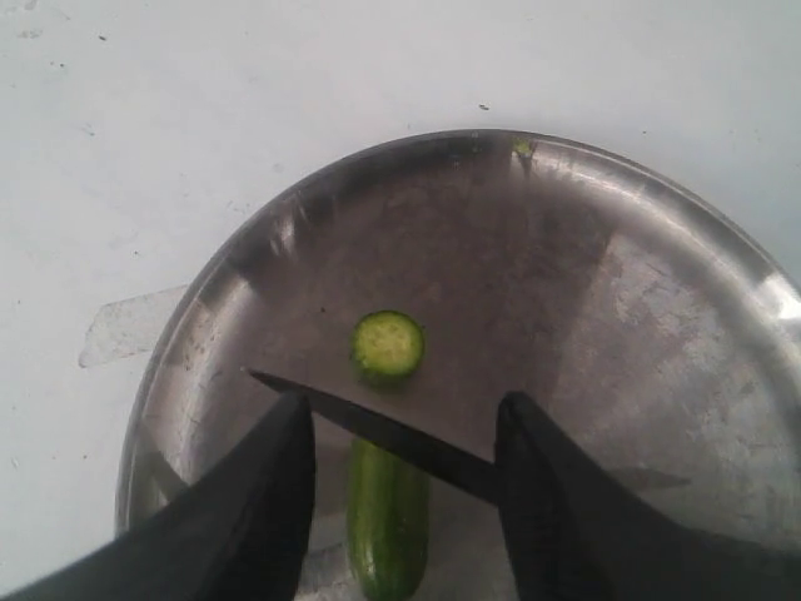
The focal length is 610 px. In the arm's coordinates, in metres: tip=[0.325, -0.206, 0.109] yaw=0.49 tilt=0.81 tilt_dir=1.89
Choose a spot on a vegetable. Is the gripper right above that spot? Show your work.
Vegetable: pixel (389, 540)
Going straight down, the gripper lands at: (365, 476)
Gap right in the picture ≈ 0.007 m
Gap up in the picture ≈ -0.016 m
Picture right, in the arm's axes = (cos(yaw), sin(yaw)) = (cos(0.49), sin(0.49)) = (0.882, 0.471)
Picture up, in the arm's axes = (-sin(yaw), cos(yaw)) = (-0.471, 0.882)
Move = gap right * picture right + gap up * picture up = 0.007 * (0.882, 0.471) + (-0.016) * (-0.471, 0.882) = (0.014, -0.011) m
New position = tip + move = (0.325, -0.206) + (0.014, -0.011) = (0.339, -0.217) m
Length of the move = sqrt(0.014^2 + (-0.011)^2) = 0.018 m
Lined up (within 0.02 m)? 0.018 < 0.02, so yes
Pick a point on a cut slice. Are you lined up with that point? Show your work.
Cut slice: pixel (389, 346)
Going straight down, the gripper lands at: (365, 476)
Gap right in the picture ≈ 0.008 m
Gap up in the picture ≈ 0.042 m
Picture right, in the arm's axes = (cos(yaw), sin(yaw)) = (cos(0.49), sin(0.49)) = (0.882, 0.471)
Picture up, in the arm's axes = (-sin(yaw), cos(yaw)) = (-0.471, 0.882)
Move = gap right * picture right + gap up * picture up = 0.008 * (0.882, 0.471) + 0.042 * (-0.471, 0.882) = (-0.013, 0.041) m
New position = tip + move = (0.325, -0.206) + (-0.013, 0.041) = (0.312, -0.165) m
Length of the move = sqrt((-0.013)^2 + 0.041^2) = 0.043 m
Lined up (within 0.02 m)? 0.043 >= 0.02, so no
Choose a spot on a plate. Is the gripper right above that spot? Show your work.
Plate: pixel (626, 313)
Going straight down, the gripper lands at: (365, 476)
Gap right in the picture ≈ 0.103 m
Gap up in the picture ≈ 0.066 m
Picture right, in the arm's axes = (cos(yaw), sin(yaw)) = (cos(0.49), sin(0.49)) = (0.882, 0.471)
Picture up, in the arm's axes = (-sin(yaw), cos(yaw)) = (-0.471, 0.882)
Move = gap right * picture right + gap up * picture up = 0.103 * (0.882, 0.471) + 0.066 * (-0.471, 0.882) = (0.060, 0.107) m
New position = tip + move = (0.325, -0.206) + (0.060, 0.107) = (0.385, -0.099) m
Length of the move = sqrt(0.060^2 + 0.107^2) = 0.123 m
Lined up (within 0.02 m)? 0.123 >= 0.02, so no
